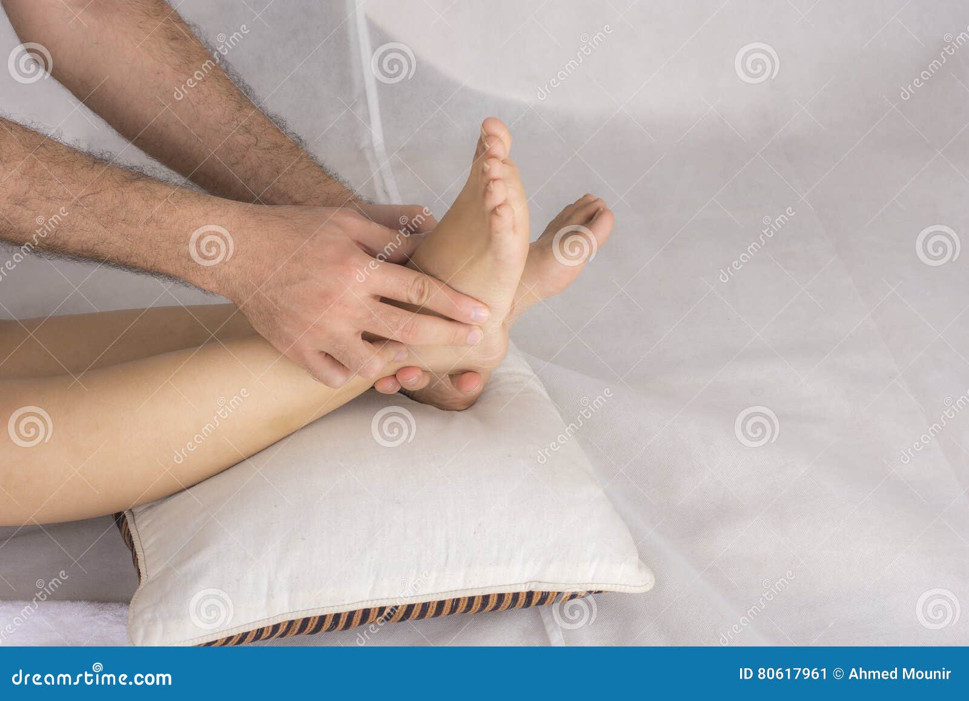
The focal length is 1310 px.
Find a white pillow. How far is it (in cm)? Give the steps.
Position in the image: (383, 523)
Opposite edges: (138, 566), (596, 485)
Size in pixels = √((596 - 138)² + (566 - 485)²) = 465 px
Real size ≈ 36.0 cm
Depth = focal length · real size / size in pixels = 1310 · 36.0 / 465 = 101.4 cm
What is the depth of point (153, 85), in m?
1.25
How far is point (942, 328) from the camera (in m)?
1.31
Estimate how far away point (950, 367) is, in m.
1.27
